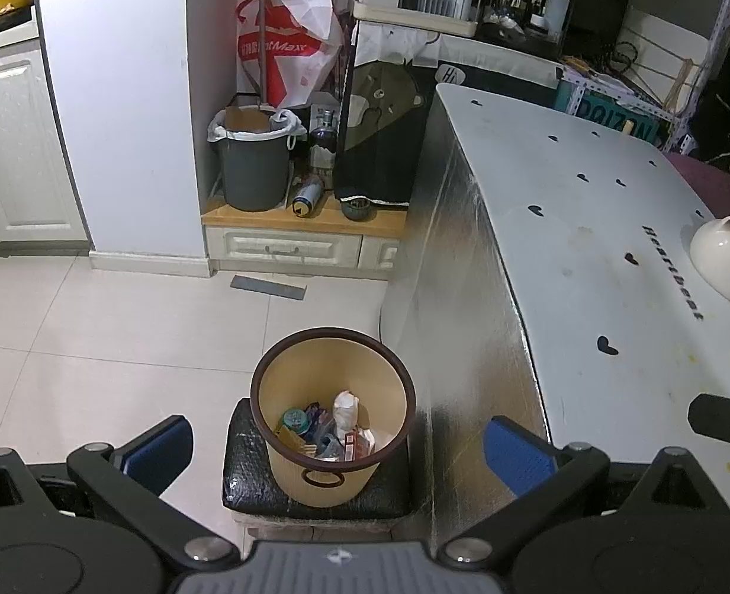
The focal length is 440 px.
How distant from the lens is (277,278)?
4.818ft

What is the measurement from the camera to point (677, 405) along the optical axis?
0.414 m

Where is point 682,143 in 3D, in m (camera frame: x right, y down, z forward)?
(1.002, -0.491, 1.062)

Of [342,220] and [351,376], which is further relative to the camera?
[342,220]

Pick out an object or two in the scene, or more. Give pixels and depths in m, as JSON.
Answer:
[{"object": "black cushion", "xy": [250, 483], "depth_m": 0.780}, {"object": "grey bin", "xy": [253, 166], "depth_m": 1.196}]

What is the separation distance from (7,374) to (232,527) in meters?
0.873

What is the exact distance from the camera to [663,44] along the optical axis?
1.014m

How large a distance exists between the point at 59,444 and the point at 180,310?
57.4 centimetres

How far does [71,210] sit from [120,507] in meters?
1.528

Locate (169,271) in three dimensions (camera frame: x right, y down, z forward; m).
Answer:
(-0.665, -0.093, 1.406)

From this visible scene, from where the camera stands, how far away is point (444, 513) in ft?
1.972

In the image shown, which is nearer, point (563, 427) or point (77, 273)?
point (563, 427)

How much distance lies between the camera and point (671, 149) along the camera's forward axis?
1.095 metres

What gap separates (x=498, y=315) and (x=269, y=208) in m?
0.970

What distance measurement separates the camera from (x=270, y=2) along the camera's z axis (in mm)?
1038

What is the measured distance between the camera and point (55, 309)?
1.234 m

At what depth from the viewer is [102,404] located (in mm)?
1057

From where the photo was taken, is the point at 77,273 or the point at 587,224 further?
the point at 77,273
